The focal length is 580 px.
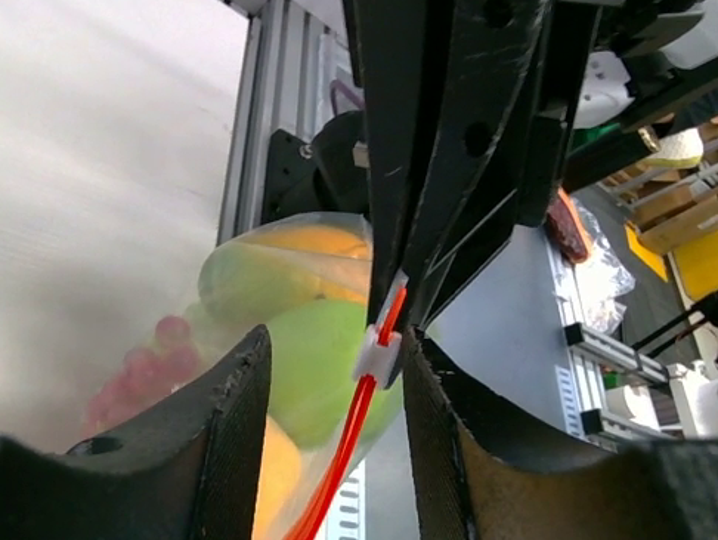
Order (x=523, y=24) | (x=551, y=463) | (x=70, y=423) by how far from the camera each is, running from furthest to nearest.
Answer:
(x=70, y=423)
(x=523, y=24)
(x=551, y=463)

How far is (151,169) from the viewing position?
450 mm

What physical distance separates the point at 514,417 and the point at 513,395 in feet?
1.988

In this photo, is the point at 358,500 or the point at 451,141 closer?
the point at 451,141

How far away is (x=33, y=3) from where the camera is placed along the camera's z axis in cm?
43.3

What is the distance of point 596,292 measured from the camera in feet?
3.289

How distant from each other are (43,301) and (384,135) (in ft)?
0.921

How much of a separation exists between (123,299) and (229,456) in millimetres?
327

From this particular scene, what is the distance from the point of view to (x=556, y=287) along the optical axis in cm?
84.9

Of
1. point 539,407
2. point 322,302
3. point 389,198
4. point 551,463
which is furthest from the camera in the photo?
point 539,407

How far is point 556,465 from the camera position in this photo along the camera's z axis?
2.56 inches

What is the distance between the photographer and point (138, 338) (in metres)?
0.388

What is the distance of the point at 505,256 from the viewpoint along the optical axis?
2.570 feet

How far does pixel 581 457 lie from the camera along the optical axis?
0.068 metres

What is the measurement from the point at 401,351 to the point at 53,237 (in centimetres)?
29.7

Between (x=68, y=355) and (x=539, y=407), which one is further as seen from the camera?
(x=539, y=407)

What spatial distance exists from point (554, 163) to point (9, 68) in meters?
0.389

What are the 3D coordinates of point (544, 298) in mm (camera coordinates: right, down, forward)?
(258, 39, 811)

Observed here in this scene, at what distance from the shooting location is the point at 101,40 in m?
0.465

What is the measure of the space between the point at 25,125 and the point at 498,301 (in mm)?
544

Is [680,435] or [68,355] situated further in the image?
[680,435]

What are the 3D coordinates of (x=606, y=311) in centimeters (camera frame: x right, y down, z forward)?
(45.7, 7.6, 107.6)

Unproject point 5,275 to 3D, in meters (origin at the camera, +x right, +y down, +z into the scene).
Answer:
(-0.216, 0.004, 0.344)
